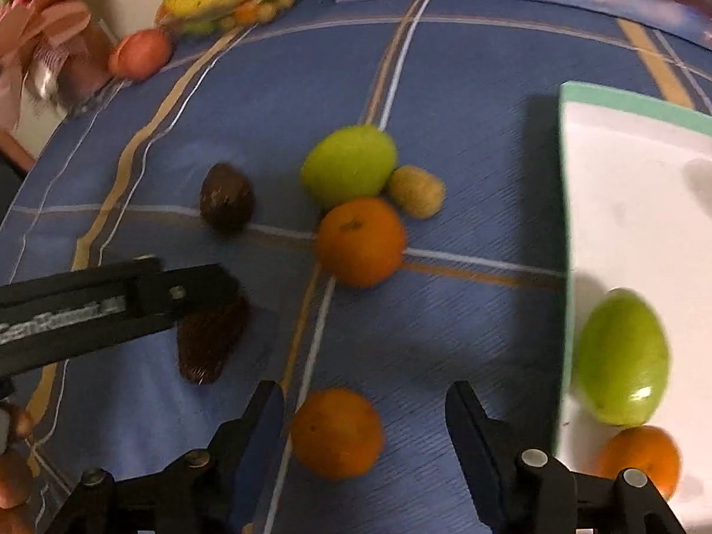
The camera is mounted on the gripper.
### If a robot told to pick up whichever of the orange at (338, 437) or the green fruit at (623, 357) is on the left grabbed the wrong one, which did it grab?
the green fruit

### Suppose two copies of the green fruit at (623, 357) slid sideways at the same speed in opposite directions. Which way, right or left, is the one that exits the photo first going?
right

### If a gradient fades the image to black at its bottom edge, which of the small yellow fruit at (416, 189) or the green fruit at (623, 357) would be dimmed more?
the green fruit

